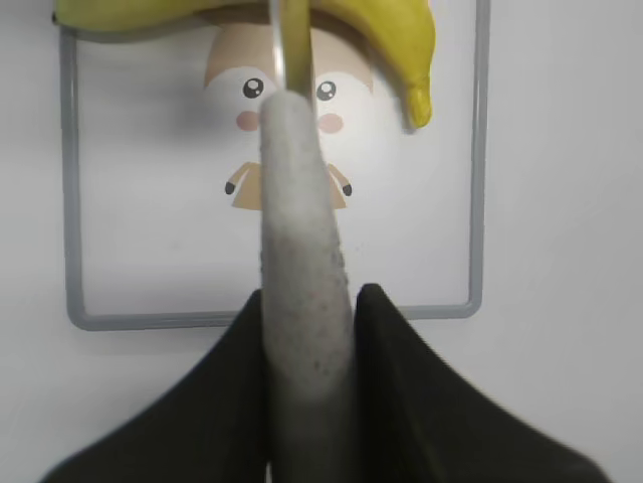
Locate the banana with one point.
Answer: <398, 30>
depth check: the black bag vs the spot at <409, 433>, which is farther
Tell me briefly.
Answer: I can't answer that: there isn't a black bag in the photo.
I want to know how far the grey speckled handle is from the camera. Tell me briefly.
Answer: The z-distance from the camera to the grey speckled handle is 0.095 metres.
